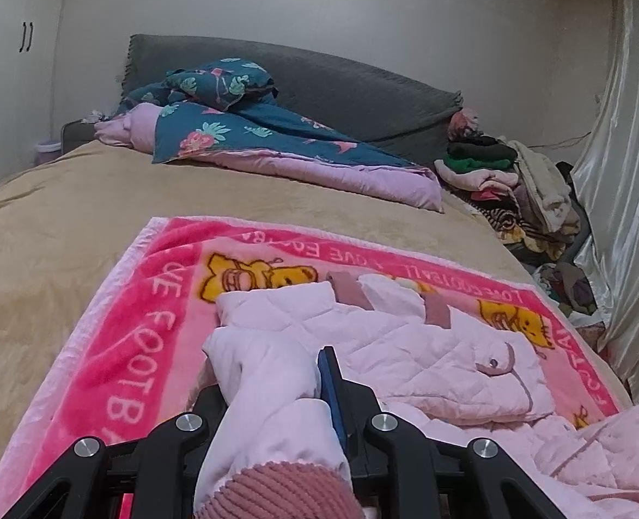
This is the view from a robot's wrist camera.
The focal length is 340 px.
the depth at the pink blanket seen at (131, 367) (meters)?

0.342

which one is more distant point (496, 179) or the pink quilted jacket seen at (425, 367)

point (496, 179)

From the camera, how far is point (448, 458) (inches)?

2.8

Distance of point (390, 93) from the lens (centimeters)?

189.6

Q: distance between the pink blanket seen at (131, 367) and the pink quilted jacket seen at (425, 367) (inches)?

14.2

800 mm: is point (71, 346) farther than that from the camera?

Nope

